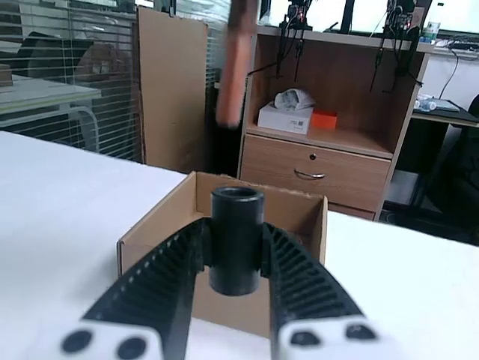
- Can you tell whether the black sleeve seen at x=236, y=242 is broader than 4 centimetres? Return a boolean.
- False
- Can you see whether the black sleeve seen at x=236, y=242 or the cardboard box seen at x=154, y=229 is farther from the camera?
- The cardboard box.
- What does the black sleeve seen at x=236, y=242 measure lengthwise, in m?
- 0.039 metres.
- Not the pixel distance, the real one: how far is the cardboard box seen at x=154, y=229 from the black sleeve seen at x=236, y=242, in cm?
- 17.8 centimetres.
